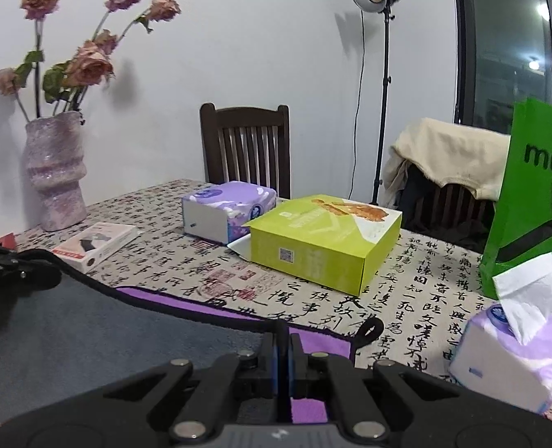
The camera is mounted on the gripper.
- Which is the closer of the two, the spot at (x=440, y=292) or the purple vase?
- The spot at (x=440, y=292).
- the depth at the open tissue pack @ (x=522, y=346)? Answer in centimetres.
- About 15.9cm.
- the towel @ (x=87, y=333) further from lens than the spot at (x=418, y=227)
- No.
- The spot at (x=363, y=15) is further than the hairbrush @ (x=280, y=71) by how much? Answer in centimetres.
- Hairbrush not visible.
